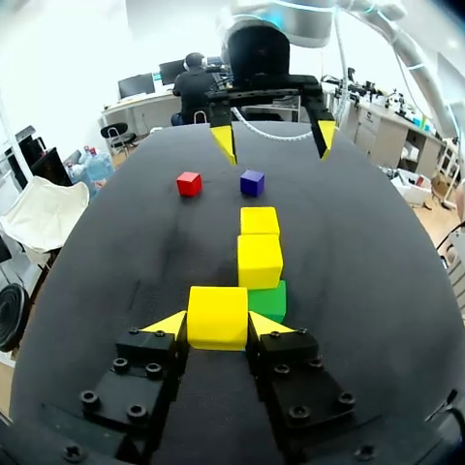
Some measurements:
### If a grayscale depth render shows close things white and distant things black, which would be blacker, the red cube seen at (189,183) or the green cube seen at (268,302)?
the red cube

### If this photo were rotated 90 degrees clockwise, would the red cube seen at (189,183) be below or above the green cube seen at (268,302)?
above

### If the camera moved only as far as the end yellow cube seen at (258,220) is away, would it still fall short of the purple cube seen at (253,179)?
yes

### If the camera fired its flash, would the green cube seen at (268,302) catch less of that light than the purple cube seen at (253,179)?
no

